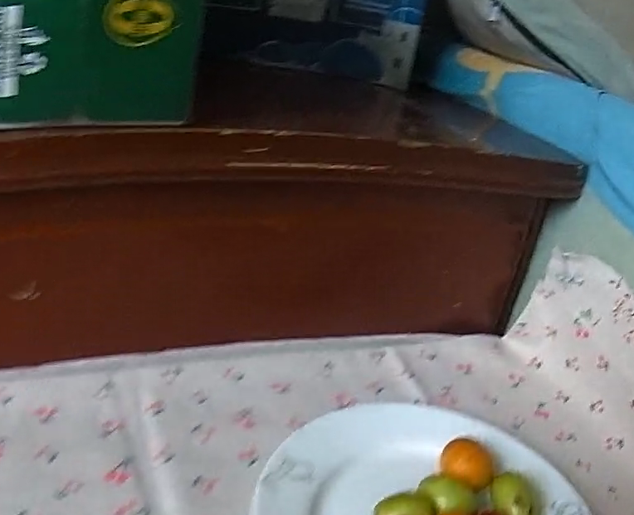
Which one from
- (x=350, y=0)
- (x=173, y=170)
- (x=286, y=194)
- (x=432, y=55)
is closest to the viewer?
(x=173, y=170)

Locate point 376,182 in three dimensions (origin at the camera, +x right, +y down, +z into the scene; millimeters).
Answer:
(37, -48, 384)

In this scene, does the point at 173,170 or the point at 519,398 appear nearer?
the point at 173,170

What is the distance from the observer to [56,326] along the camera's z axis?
35.7 centimetres

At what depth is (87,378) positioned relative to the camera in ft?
1.228

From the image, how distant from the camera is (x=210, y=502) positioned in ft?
1.009

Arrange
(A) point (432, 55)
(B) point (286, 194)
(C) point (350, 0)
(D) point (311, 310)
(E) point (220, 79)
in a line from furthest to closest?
(A) point (432, 55)
(C) point (350, 0)
(E) point (220, 79)
(D) point (311, 310)
(B) point (286, 194)

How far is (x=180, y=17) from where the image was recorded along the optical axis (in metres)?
0.295

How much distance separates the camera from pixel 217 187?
0.357 m

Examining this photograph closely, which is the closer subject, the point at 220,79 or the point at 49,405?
the point at 49,405

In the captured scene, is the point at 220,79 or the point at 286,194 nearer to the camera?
the point at 286,194

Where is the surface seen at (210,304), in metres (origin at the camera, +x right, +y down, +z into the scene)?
(-0.069, 0.030, 0.399)

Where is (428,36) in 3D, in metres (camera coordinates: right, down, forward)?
(0.120, -0.246, 0.640)

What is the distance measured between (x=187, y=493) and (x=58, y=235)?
0.532 ft

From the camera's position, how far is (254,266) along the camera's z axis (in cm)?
39.8

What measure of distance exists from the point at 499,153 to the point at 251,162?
7.00 inches

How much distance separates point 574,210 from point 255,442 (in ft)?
1.037

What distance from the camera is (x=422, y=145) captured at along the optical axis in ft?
1.263

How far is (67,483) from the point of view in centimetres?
30.0

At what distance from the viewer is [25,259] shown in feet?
1.073

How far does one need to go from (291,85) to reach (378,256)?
167mm

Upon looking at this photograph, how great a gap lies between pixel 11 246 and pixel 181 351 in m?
0.137

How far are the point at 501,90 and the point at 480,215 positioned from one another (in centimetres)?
16.6
